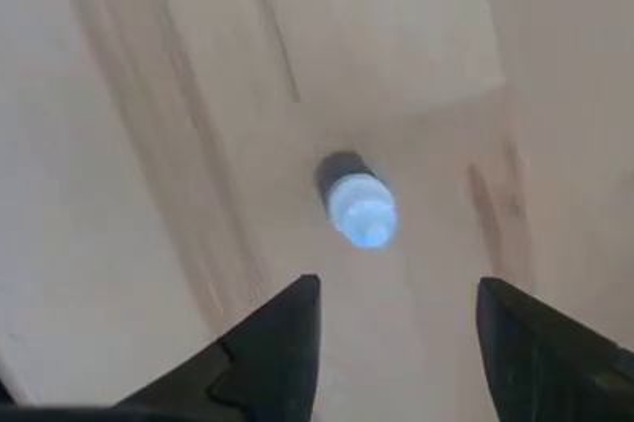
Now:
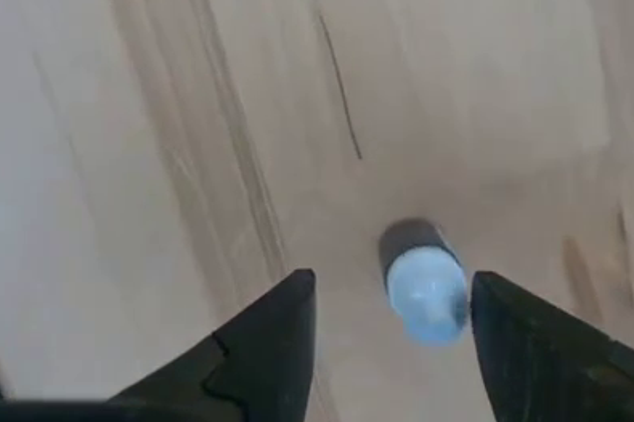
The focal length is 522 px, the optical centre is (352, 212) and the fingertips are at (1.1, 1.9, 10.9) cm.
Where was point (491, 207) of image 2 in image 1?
[409, 137]
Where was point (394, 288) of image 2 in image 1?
[334, 208]
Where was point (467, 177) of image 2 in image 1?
[388, 113]
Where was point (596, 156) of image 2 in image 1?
[490, 94]
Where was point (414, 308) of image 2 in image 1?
[353, 225]
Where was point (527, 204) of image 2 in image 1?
[437, 134]
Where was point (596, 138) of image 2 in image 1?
[492, 80]
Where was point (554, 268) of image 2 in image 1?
[460, 186]
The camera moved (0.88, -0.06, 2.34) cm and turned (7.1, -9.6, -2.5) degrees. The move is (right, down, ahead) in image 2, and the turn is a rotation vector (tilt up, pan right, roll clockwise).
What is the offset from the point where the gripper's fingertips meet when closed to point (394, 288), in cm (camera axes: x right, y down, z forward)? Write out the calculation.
In image 1: (334, 208)
Lens distortion: small
Corrected for the turn = (334, 208) rotated by (-7.1, 9.6, 2.5) degrees = (421, 274)
Disparity in x = 421 − 394 = 27 px
Pixels from centre = 421 − 352 = 69 px
Depth = (focal length × move right − pixels from centre × move ahead) ÷ disparity = (522 × 0.88 − 69 × 2.34) ÷ 27 = (459.36 − 161.46) ÷ 27 = 297.9 ÷ 27 = 11.0 cm
Right of the camera = (x − centre x) × depth ÷ focal length = (394 − 352) × 11.0 ÷ 522 = 0.9 cm
Down from the camera = (y − centre y) × depth ÷ focal length = (288 − 212) × 11.0 ÷ 522 = 1.6 cm
Offset = (right, down, depth) − fingertips = (0.9, 1.6, 11.0) − (1.1, 1.9, 10.9) = (-0.2, -0.3, 0.1) cm
Between the fingers? yes
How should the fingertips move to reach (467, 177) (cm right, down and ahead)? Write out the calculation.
In image 1: (388, 113)
Lens distortion: small, but there's too little parallax to triangulate reliably
Estimated depth ≈ 13.7 cm
Right of the camera = (x − centre x) × depth ÷ focal length = (467 − 352) × 13.7 ÷ 522 = 3.0 cm
Down from the camera = (y − centre y) × depth ÷ focal length = (177 − 212) × 13.7 ÷ 522 = -0.9 cm
Offset = (right, down, depth) − fingertips = (3.0, -0.9, 13.7) − (1.1, 1.9, 10.9) = (1.9, -2.8, 2.8) cm
Between the fingers? no
